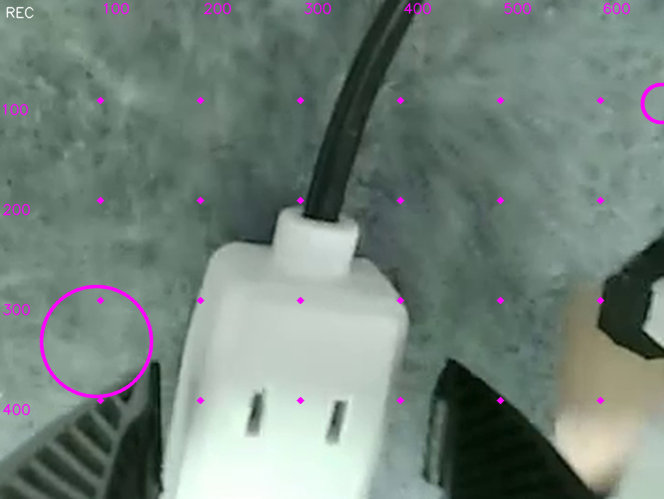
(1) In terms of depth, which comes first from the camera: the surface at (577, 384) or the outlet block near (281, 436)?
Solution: outlet block near (281, 436)
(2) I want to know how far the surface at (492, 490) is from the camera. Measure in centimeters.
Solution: 9.8
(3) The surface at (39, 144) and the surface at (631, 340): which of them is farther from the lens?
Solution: surface at (631, 340)
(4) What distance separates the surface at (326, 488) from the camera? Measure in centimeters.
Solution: 12.5
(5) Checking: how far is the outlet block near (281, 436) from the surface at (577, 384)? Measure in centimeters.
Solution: 6.0
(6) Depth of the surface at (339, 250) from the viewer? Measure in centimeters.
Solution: 12.0
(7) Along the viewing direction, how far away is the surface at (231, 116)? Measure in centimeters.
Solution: 12.0
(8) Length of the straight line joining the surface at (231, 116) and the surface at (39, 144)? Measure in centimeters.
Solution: 2.7
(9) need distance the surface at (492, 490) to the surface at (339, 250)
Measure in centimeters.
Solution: 3.9
